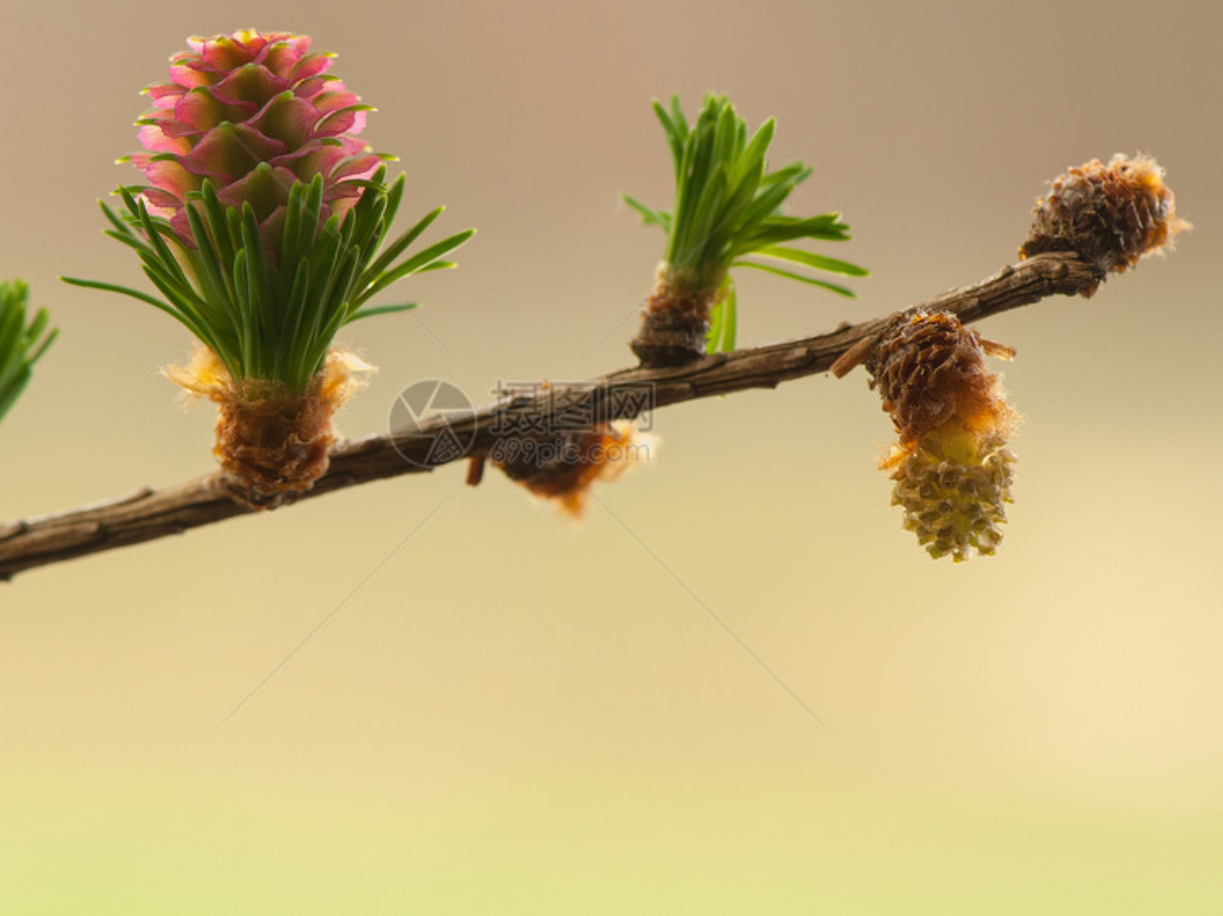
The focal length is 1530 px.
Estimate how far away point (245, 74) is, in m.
0.065
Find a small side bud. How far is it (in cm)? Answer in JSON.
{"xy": [573, 462], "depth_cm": 7.7}
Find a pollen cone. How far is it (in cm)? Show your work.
Location: (946, 432)
Edges: (920, 312), (966, 556)
Span in the image = sqrt((966 - 920)^2 + (556 - 312)^2) = 248 px
True span: about 1.0 cm
Depth = focal length * true span / span in the image = 1530 * 1.0 / 248 = 6.2 cm
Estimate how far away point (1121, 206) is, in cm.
6.6
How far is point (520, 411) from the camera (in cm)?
7.3
